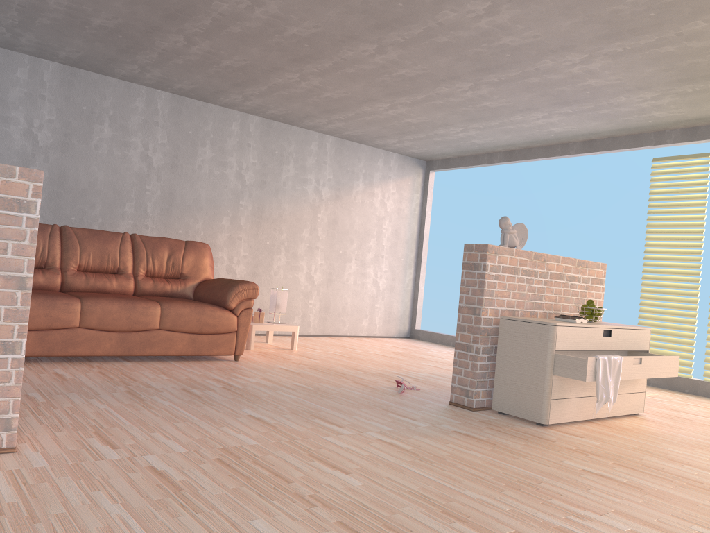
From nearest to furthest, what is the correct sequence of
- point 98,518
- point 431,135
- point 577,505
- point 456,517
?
point 98,518 < point 456,517 < point 577,505 < point 431,135

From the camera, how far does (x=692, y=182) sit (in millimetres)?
5774

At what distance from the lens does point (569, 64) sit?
4521mm

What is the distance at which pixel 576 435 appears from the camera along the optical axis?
136 inches

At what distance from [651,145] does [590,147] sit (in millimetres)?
665

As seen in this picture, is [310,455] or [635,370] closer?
[310,455]

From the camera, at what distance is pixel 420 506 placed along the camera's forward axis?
213 centimetres

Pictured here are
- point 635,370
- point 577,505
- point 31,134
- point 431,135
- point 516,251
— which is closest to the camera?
point 577,505

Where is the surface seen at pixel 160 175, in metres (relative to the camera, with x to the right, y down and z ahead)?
(-1.99, -0.92, 6.28)

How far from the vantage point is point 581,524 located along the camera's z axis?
2.10 m

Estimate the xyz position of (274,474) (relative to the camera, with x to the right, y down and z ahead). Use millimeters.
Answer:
(-302, 784, 2322)

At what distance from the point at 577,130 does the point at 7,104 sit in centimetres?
540

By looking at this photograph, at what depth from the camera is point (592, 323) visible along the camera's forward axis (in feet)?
13.6

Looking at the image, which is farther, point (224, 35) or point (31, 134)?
point (31, 134)

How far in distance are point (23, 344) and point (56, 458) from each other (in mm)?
439

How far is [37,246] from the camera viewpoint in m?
4.68

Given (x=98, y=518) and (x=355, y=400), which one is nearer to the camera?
(x=98, y=518)

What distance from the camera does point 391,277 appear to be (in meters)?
8.27

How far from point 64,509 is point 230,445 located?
0.87 m

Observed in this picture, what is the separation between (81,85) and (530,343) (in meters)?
4.71

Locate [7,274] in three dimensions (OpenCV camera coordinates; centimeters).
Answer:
(-127, 3, 225)

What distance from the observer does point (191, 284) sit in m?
5.38

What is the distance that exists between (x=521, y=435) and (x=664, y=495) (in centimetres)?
90
